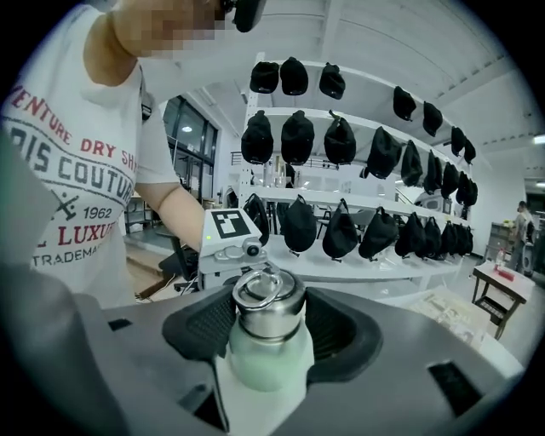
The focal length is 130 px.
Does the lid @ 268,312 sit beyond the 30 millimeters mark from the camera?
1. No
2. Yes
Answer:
2.
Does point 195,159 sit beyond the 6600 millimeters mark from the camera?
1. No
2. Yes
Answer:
1.
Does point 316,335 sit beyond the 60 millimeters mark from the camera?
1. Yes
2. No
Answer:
1.
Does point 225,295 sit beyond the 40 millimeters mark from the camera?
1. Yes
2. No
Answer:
1.
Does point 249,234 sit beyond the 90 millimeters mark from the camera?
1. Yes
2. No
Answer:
1.
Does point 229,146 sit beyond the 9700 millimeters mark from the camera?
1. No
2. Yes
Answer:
1.
